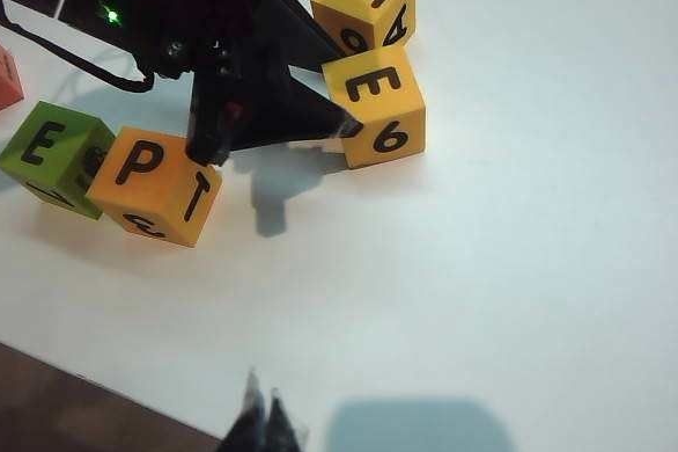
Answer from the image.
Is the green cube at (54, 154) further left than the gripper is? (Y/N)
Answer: Y
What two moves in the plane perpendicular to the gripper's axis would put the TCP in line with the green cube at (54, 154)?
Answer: left: 153 mm, down: 62 mm
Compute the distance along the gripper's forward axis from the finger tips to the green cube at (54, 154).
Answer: 224 mm
